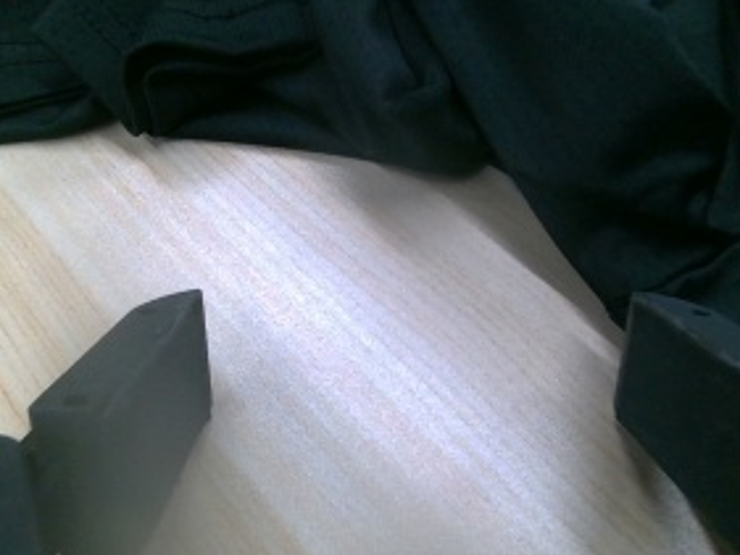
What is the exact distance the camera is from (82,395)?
0.065m

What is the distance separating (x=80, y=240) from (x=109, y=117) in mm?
36

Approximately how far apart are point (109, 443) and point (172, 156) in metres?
0.092

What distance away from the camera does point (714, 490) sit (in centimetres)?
7.3

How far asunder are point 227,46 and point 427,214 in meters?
0.060

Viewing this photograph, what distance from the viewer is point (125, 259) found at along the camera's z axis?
0.124 m

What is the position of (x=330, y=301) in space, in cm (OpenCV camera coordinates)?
(-0.8, 0.5, 11.9)

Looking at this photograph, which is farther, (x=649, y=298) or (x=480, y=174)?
(x=480, y=174)

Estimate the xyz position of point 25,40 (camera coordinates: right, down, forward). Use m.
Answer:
(-0.086, -0.059, 0.142)

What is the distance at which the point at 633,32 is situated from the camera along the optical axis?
0.340 feet

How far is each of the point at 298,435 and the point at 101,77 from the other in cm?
9.5

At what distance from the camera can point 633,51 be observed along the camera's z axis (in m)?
0.104

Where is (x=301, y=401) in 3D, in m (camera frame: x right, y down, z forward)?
(-0.013, 0.024, 0.109)

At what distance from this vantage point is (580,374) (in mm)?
111

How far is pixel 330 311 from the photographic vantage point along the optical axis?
0.386ft

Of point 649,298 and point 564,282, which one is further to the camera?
point 564,282

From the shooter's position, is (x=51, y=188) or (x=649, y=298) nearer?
(x=649, y=298)

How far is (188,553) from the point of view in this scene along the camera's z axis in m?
0.095

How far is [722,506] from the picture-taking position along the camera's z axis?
0.072 metres
